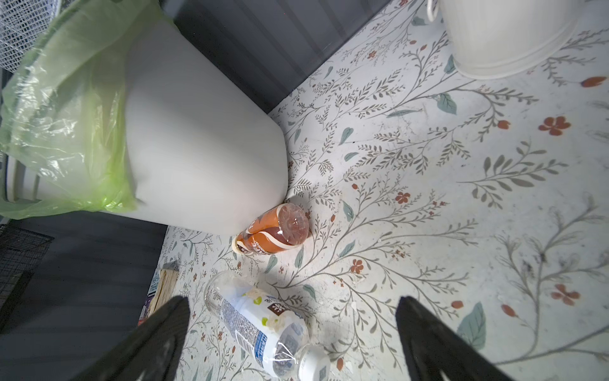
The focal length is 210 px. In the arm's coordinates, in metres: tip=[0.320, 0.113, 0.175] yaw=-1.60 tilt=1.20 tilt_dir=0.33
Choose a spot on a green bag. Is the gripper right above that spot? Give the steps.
Green bag: pixel (65, 115)
Where the gripper would land: (411, 323)
Error right in the picture ≈ -0.135 m
Error up in the picture ≈ 0.129 m
Picture right, in the arm's axes = (cos(yaw), sin(yaw)) = (cos(-1.60), sin(-1.60)) = (-0.029, -1.000)
Picture up, in the arm's axes = (-sin(yaw), cos(yaw)) = (1.000, -0.029)
Move = error right · picture right + error up · picture up = -0.135 · (-0.029, -1.000) + 0.129 · (1.000, -0.029) = (0.133, 0.131) m
Goal = tip + move = (0.320, 0.113) + (0.133, 0.131) = (0.453, 0.244) m
Length of the move = √(0.133² + 0.131²) = 0.187 m
Lined up (within 0.02 m)? 0.187 ≥ 0.02, so no
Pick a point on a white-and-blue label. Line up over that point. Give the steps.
White-and-blue label: pixel (260, 326)
Where the gripper would land: (411, 323)
Error right in the picture ≈ -0.142 m
Error up in the picture ≈ 0.002 m
Picture right, in the arm's axes = (cos(yaw), sin(yaw)) = (cos(-1.60), sin(-1.60)) = (-0.029, -1.000)
Picture up, in the arm's axes = (-sin(yaw), cos(yaw)) = (1.000, -0.029)
Move = error right · picture right + error up · picture up = -0.142 · (-0.029, -1.000) + 0.002 · (1.000, -0.029) = (0.006, 0.142) m
Goal = tip + move = (0.320, 0.113) + (0.006, 0.142) = (0.326, 0.255) m
Length of the move = √(0.006² + 0.142²) = 0.142 m
Lined up before moving (within 0.02 m)? 0.142 ≥ 0.02, so no
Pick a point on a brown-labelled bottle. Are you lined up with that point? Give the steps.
Brown-labelled bottle: pixel (273, 231)
Where the gripper would land: (411, 323)
Error right in the picture ≈ -0.121 m
Error up in the picture ≈ 0.100 m
Picture right, in the arm's axes = (cos(yaw), sin(yaw)) = (cos(-1.60), sin(-1.60)) = (-0.029, -1.000)
Picture up, in the arm's axes = (-sin(yaw), cos(yaw)) = (1.000, -0.029)
Move = error right · picture right + error up · picture up = -0.121 · (-0.029, -1.000) + 0.100 · (1.000, -0.029) = (0.104, 0.118) m
Goal = tip + move = (0.320, 0.113) + (0.104, 0.118) = (0.424, 0.231) m
Length of the move = √(0.104² + 0.118²) = 0.157 m
Lined up (within 0.02 m)? 0.157 ≥ 0.02, so no
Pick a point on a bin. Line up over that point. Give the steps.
Bin: pixel (198, 148)
Where the gripper would land: (411, 323)
Error right in the picture ≈ -0.141 m
Error up in the picture ≈ 0.172 m
Picture right, in the arm's axes = (cos(yaw), sin(yaw)) = (cos(-1.60), sin(-1.60)) = (-0.029, -1.000)
Picture up, in the arm's axes = (-sin(yaw), cos(yaw)) = (1.000, -0.029)
Move = error right · picture right + error up · picture up = -0.141 · (-0.029, -1.000) + 0.172 · (1.000, -0.029) = (0.176, 0.136) m
Goal = tip + move = (0.320, 0.113) + (0.176, 0.136) = (0.496, 0.249) m
Length of the move = √(0.176² + 0.136²) = 0.222 m
Lined up before moving (within 0.02 m)? 0.222 ≥ 0.02, so no
